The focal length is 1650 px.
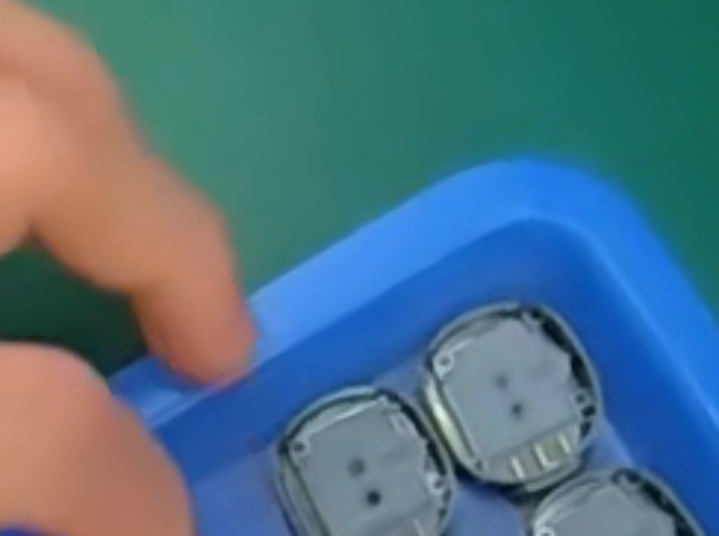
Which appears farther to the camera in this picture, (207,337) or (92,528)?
(207,337)

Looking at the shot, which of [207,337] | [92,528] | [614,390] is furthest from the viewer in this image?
[614,390]

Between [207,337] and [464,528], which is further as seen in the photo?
[464,528]

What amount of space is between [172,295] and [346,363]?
0.143 feet

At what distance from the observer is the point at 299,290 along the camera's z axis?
245mm

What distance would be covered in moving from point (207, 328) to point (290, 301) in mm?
22

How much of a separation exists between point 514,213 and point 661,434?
40mm

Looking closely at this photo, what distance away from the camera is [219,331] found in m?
0.226

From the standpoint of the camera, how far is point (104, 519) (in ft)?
0.668

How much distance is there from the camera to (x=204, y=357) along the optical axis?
229mm

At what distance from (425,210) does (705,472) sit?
0.186ft

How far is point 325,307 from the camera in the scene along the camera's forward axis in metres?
0.245

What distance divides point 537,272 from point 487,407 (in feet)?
0.076

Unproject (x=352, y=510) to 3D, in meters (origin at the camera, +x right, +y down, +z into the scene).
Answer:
(-0.001, 0.037, 0.253)

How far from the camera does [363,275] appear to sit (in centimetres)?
24.6

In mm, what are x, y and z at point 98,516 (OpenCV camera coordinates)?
(-32, 30, 203)

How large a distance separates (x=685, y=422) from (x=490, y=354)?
3.2cm

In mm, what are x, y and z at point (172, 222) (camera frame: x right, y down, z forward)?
(-24, -6, 211)

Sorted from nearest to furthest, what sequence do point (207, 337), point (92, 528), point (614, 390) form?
point (92, 528) → point (207, 337) → point (614, 390)

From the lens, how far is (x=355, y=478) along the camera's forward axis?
25.3 centimetres

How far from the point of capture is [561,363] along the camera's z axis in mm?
258

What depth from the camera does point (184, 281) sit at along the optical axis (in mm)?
218
